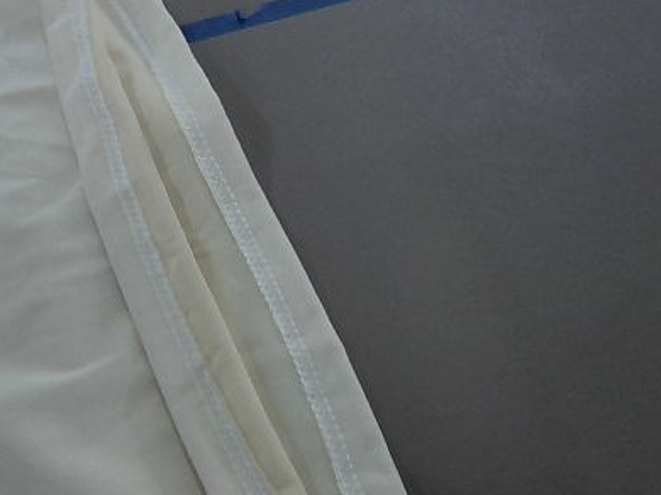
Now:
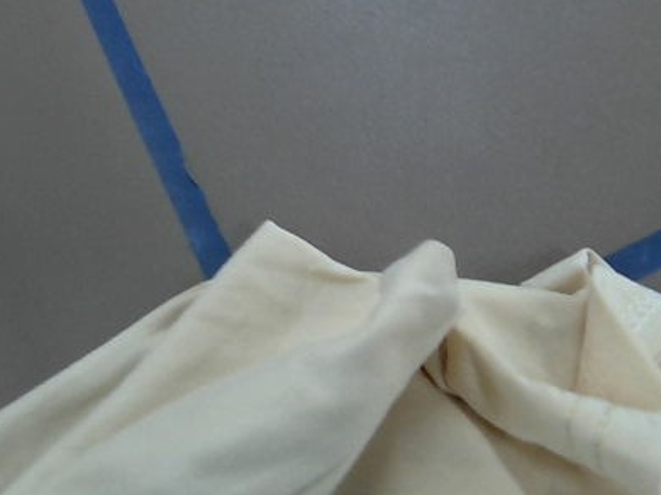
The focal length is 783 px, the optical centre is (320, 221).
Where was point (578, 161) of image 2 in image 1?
out of view
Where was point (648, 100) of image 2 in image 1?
out of view
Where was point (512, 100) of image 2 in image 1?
out of view
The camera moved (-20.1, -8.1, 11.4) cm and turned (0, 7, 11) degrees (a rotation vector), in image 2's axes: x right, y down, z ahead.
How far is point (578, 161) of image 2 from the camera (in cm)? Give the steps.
In image 1: out of view, so can't triangulate
Depth ≈ 23.4 cm
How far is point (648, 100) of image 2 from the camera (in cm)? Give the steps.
In image 1: out of view, so can't triangulate
Depth ≈ 23.8 cm
